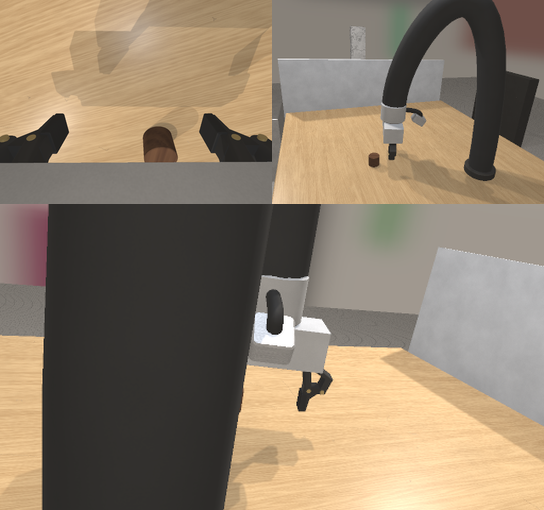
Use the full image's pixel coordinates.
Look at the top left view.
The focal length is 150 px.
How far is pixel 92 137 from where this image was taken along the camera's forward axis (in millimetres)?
169

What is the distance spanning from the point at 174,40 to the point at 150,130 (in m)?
0.09

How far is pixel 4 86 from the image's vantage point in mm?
137

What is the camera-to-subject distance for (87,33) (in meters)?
0.12

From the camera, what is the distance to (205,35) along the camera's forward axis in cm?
11.6

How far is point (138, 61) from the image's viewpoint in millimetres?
126

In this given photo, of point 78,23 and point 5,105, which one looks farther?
point 5,105

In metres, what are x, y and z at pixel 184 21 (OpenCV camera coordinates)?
(0.036, -0.059, 0.111)

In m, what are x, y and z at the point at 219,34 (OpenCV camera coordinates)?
(0.064, -0.051, 0.115)

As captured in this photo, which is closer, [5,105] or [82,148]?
[5,105]

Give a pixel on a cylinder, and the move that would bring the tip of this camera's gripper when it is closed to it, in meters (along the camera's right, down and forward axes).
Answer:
[159, 145], offset (0.022, 0.024, 0.024)

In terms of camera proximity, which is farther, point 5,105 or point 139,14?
point 5,105

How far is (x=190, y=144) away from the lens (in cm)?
17.4

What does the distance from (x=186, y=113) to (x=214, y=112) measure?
28mm

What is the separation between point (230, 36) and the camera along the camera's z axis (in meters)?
0.12

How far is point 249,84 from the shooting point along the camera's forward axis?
0.14m

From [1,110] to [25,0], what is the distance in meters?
0.11

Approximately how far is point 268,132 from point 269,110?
0.097 ft
